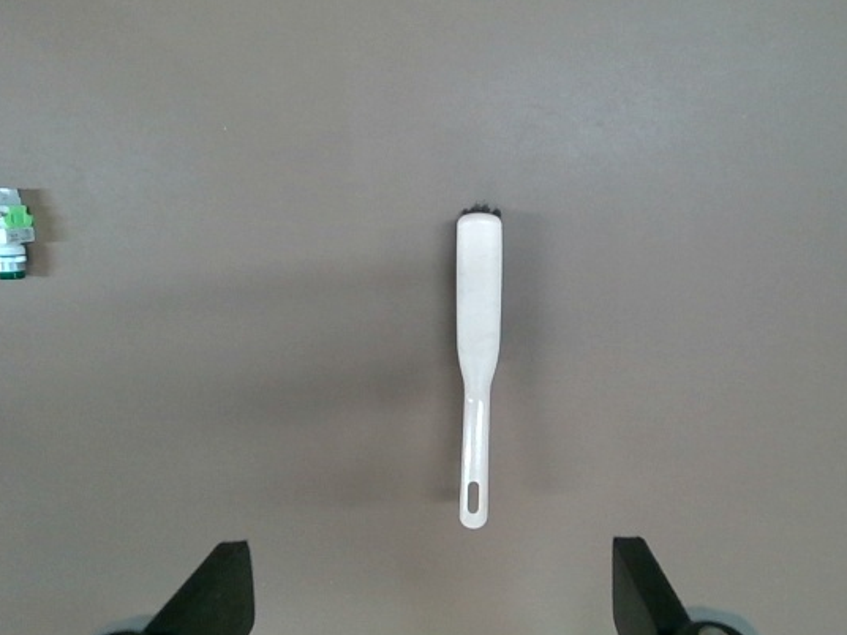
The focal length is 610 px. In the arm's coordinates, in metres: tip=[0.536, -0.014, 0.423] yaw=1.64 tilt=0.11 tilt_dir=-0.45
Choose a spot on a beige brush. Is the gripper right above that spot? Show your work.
Beige brush: at (478, 341)
Where the gripper would land: (480, 302)
Offset right in the picture ≈ -0.002 m
Offset up in the picture ≈ -0.036 m
Picture right, in the arm's axes = (cos(yaw), sin(yaw)) = (cos(1.64), sin(1.64)) = (-0.069, 0.998)
Picture up, in the arm's axes = (-sin(yaw), cos(yaw)) = (-0.998, -0.069)
Move = offset right · picture right + offset up · picture up = -0.002 · (-0.069, 0.998) + (-0.036) · (-0.998, -0.069) = (0.036, 0.000) m
New position = tip + move = (0.536, -0.014) + (0.036, 0.000) = (0.572, -0.014) m
Length of the move = √(0.036² + 0.000²) = 0.036 m
Lined up (within 0.02 m)? 0.036 ≥ 0.02, so no
